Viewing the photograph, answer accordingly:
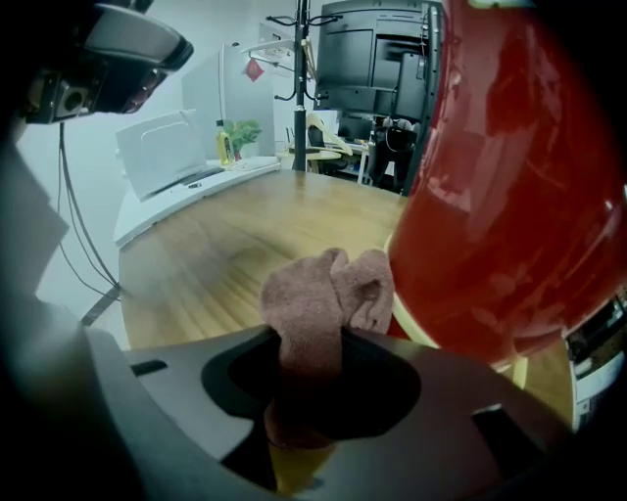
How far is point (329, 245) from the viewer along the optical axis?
0.21 meters

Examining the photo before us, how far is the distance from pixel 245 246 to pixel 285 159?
1.18 meters

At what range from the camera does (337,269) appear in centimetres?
10.1

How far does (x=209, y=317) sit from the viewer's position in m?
0.12

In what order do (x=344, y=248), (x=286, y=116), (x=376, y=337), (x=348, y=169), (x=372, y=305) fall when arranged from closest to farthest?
(x=376, y=337) → (x=372, y=305) → (x=344, y=248) → (x=286, y=116) → (x=348, y=169)

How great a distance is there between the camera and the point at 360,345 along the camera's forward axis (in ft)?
0.21

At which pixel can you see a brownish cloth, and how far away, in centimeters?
[328, 293], 9.3 centimeters

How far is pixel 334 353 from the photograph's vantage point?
0.07 m

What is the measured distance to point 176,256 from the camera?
0.18 meters

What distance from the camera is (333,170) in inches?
94.77

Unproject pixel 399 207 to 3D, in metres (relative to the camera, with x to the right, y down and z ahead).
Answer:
(0.209, -0.099, 0.320)

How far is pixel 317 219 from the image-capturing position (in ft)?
0.87

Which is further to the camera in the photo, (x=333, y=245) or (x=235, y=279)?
(x=333, y=245)

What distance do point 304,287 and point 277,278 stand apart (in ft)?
0.06

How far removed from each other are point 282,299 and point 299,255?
110mm

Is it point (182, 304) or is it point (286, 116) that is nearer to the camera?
point (182, 304)

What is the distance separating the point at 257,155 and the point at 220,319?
0.69 meters

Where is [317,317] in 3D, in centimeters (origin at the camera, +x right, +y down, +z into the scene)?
(0.3, 4.0, 8.1)
